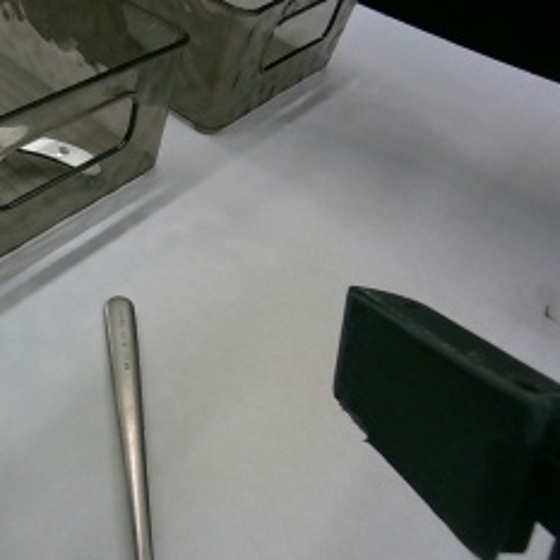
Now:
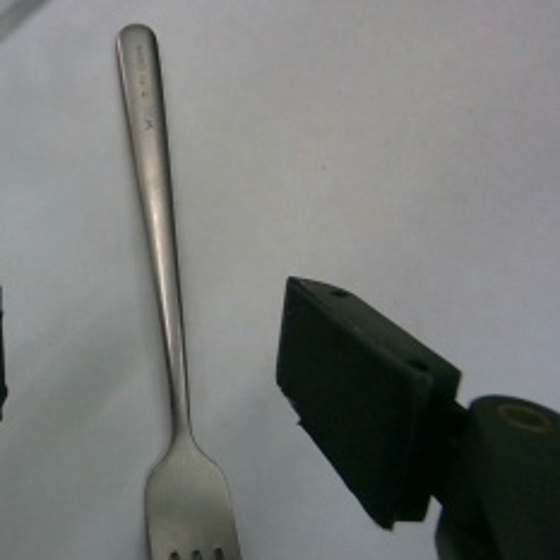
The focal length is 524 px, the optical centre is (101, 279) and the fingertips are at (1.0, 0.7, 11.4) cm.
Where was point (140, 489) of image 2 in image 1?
out of view
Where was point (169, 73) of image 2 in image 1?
[143, 330]
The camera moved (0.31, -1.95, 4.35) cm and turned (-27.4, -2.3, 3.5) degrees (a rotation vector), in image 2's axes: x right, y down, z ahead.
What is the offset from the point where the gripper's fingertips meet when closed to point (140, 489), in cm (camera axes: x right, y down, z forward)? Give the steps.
Same point in image 1: out of view, so can't triangulate
Depth ~ 14.3 cm
Right of the camera = (x - centre x) * depth / focal length = (140 - 101) * 14.3 / 524 = 1.1 cm
Down from the camera = (y - centre y) * depth / focal length = (489 - 279) * 14.3 / 524 = 5.7 cm
From the fingertips = (right, down, depth) - fingertips = (1.1, 5.7, 14.3) - (1.0, 0.7, 11.4) = (0.1, 5.0, 2.9) cm
Would closing now pinch that exact spot? no
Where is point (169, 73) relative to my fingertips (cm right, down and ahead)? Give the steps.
Same point in image 1: (143, 330)
Lens distortion: small
Without the rotation = (143, 330) rotated by (27.4, 2.3, -3.5) degrees = (164, 65)
Disparity in y = 65 - 73 = -8 px, too small to triangulate
Depth ~ 16.9 cm
Right of the camera = (x - centre x) * depth / focal length = (169 - 101) * 16.9 / 524 = 2.2 cm
Down from the camera = (y - centre y) * depth / focal length = (73 - 279) * 16.9 / 524 = -6.6 cm
From the fingertips = (right, down, depth) - fingertips = (2.2, -6.6, 16.9) - (1.0, 0.7, 11.4) = (1.2, -7.3, 5.5) cm
Would closing now pinch that exact spot? no
